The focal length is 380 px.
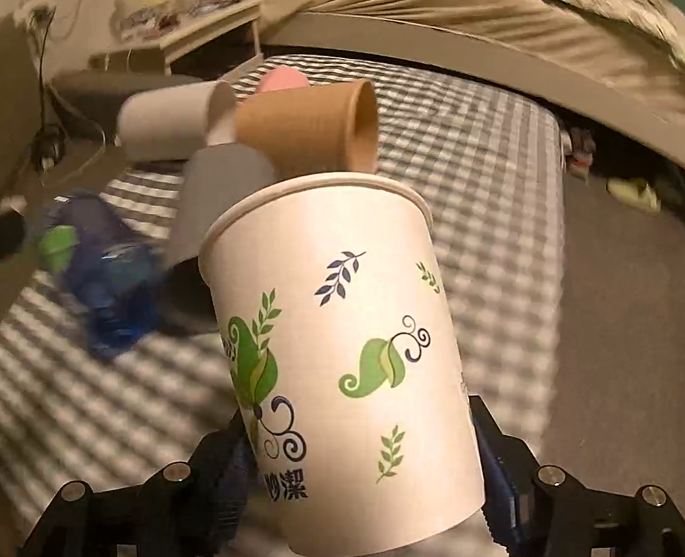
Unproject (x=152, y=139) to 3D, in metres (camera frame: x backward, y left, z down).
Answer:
(-0.285, 0.168, -0.124)

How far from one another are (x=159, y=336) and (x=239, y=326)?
163 mm

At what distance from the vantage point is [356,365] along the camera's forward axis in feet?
0.244

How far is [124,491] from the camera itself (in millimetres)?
68

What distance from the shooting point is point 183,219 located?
0.608 ft

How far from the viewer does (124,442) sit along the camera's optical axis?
0.577ft

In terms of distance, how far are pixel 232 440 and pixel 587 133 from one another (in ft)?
4.765

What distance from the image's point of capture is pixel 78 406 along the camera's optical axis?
0.611 feet

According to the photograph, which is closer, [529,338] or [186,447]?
[186,447]

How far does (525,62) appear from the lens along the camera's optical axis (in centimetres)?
90.3

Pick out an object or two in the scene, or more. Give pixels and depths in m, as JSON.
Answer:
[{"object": "checked table", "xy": [475, 197], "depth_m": 0.283}]

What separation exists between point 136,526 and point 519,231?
0.931 ft

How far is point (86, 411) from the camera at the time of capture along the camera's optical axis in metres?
0.185

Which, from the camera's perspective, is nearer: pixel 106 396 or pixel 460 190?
pixel 106 396

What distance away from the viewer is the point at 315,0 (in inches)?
40.70

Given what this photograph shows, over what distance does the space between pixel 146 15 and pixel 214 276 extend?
1200 millimetres

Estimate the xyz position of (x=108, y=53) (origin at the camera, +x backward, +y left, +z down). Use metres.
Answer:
(-0.805, 0.702, -0.677)

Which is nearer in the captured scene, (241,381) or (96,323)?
(241,381)
